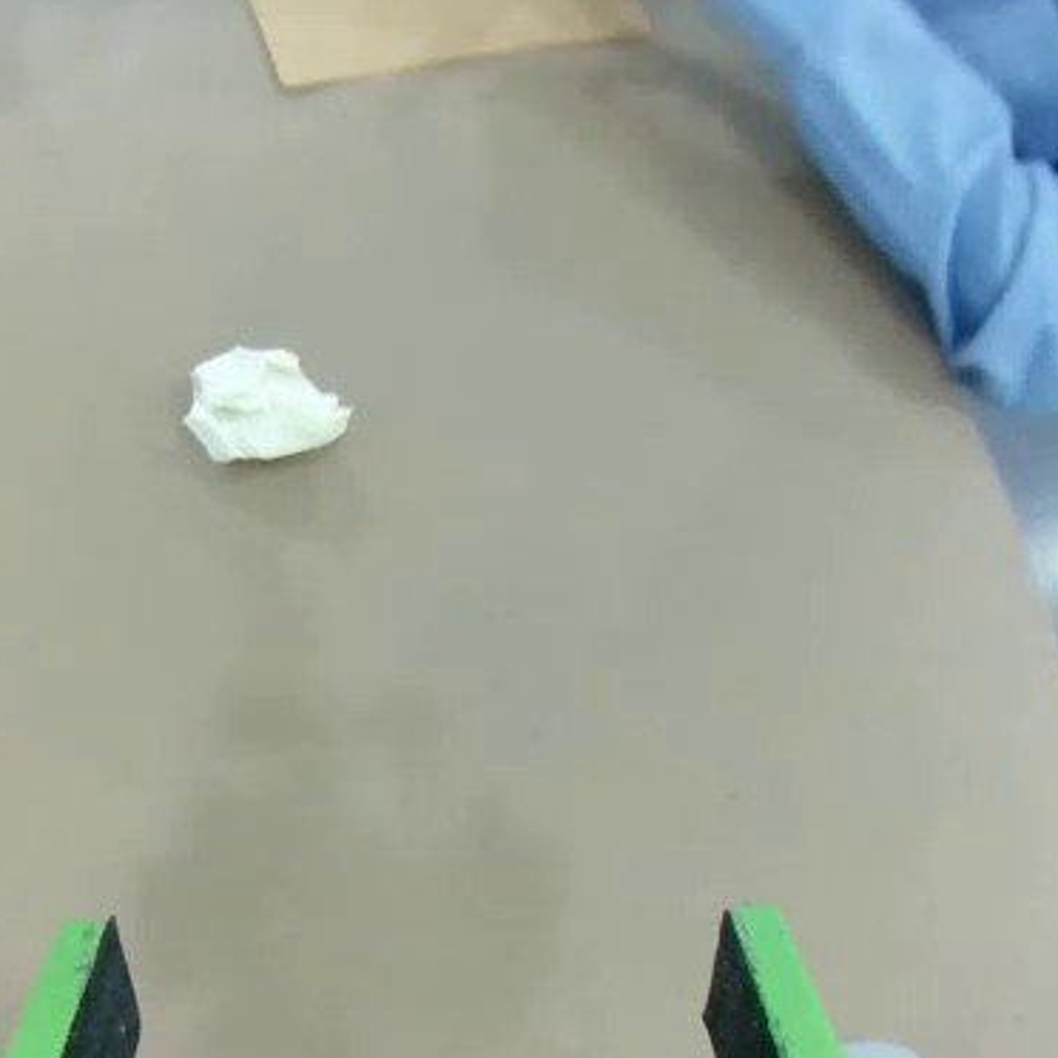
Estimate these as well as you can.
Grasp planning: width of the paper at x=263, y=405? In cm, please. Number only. 6.5
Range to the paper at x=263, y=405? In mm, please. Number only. 415
